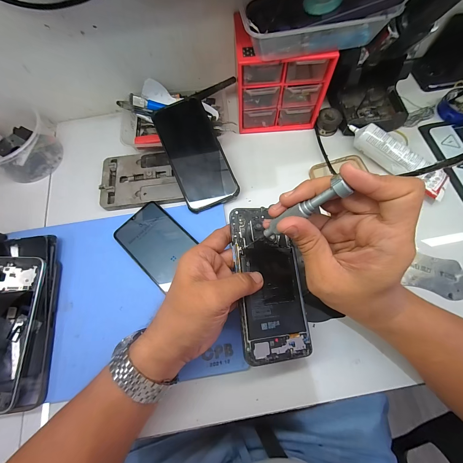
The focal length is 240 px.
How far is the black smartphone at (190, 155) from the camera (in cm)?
34.8
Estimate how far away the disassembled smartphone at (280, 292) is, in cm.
25.7
